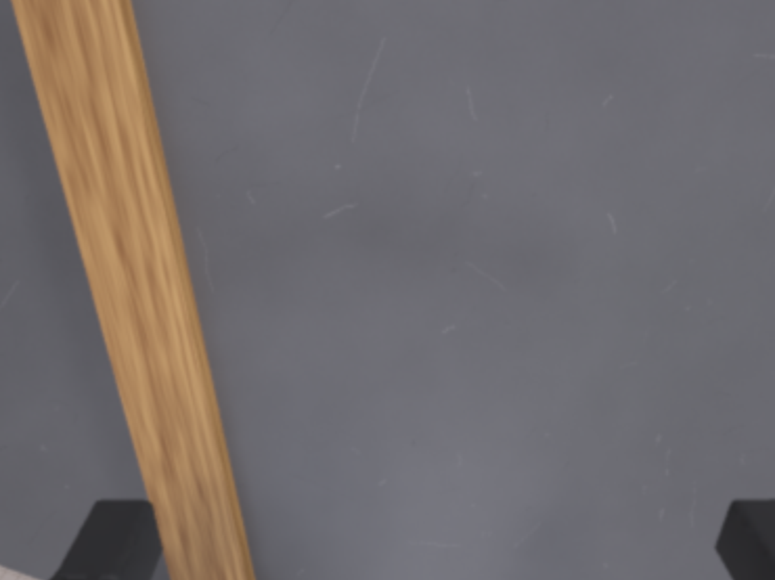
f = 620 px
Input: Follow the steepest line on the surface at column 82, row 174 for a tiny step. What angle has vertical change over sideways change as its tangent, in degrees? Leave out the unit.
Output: 0
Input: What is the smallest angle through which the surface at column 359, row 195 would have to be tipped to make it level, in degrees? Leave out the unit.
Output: 0
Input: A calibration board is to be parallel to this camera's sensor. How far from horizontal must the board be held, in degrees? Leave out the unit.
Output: 20
